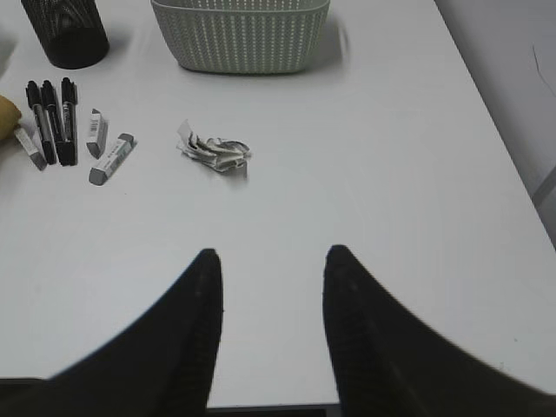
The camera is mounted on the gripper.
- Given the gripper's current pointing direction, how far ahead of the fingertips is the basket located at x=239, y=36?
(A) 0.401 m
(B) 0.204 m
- (A)
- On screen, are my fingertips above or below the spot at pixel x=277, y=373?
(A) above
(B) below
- (A)
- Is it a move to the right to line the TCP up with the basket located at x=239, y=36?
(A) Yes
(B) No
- (B)
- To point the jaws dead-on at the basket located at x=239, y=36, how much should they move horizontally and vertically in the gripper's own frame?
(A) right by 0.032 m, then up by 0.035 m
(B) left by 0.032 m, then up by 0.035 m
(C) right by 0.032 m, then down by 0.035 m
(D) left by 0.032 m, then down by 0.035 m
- (B)
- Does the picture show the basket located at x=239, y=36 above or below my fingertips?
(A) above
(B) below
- (A)
